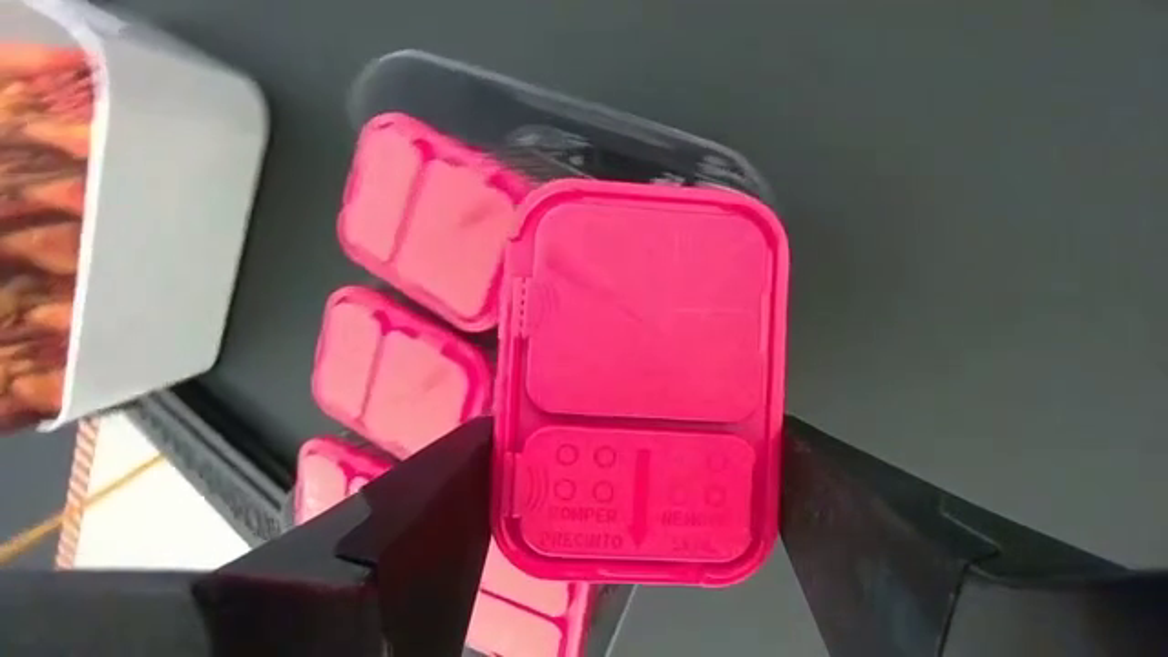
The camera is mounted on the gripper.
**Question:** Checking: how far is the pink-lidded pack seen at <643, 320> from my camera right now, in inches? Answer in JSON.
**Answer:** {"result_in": 3.6}

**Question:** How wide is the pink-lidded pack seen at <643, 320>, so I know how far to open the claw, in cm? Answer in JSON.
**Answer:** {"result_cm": 4.5}

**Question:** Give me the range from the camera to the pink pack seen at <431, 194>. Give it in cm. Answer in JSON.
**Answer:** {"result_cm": 16.8}

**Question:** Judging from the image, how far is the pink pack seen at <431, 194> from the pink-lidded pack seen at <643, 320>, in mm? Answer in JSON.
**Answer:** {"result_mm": 100}

